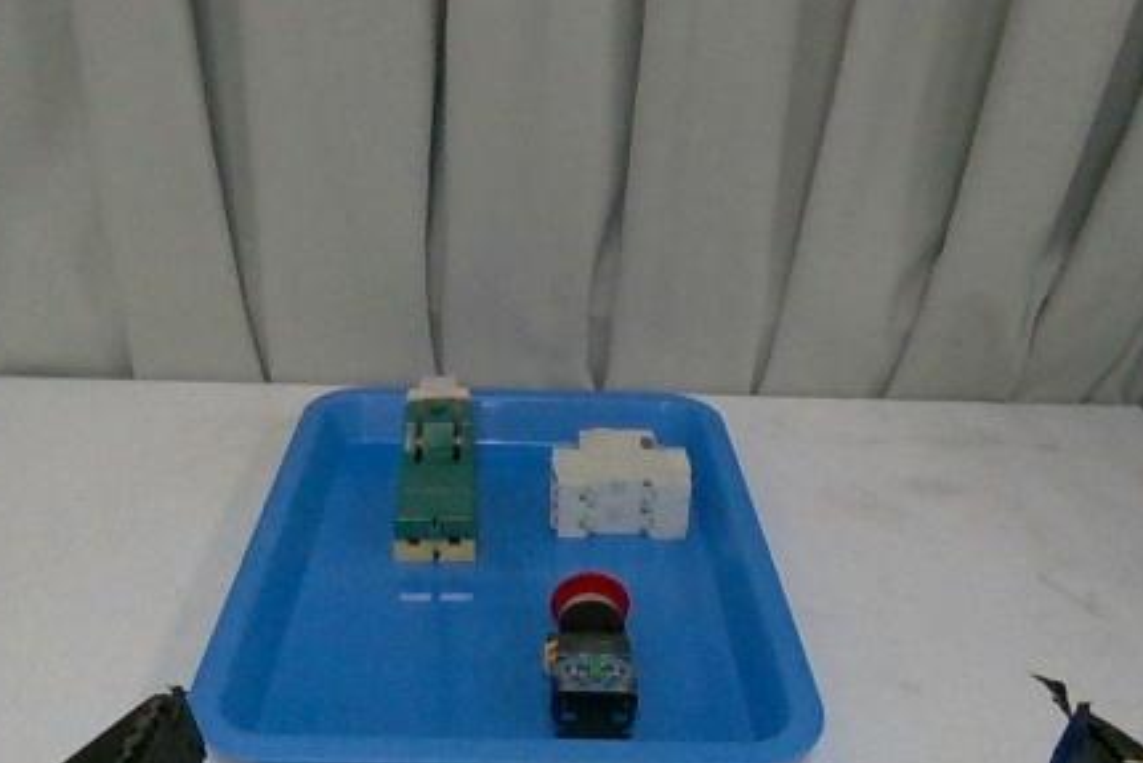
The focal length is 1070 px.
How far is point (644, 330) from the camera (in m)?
0.722
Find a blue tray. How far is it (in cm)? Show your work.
Pixel: (352, 657)
Opposite edges: (234, 577), (776, 586)
Size in the image = √((776 − 234)² + (586 − 577)²) = 542 px
Physical size ≈ 25.8 cm
Depth = focal length × physical size / size in the image = 1070 × 25.8 / 542 = 50.9 cm
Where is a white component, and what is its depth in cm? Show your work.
Pixel: (618, 485)
Opposite edges: (551, 481), (689, 485)
Size in the image = √((689 − 551)² + (485 − 481)²) = 138 px
Physical size ≈ 7.5 cm
Depth = focal length × physical size / size in the image = 1070 × 7.5 / 138 = 58.2 cm
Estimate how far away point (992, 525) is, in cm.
62.0
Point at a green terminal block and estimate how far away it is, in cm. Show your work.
Pixel: (437, 530)
Opposite edges: (400, 469), (474, 469)
Size in the image = 474 − 400 = 74 px
Physical size ≈ 4.2 cm
Depth = focal length × physical size / size in the image = 1070 × 4.2 / 74 = 60.7 cm
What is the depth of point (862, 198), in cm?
66.3
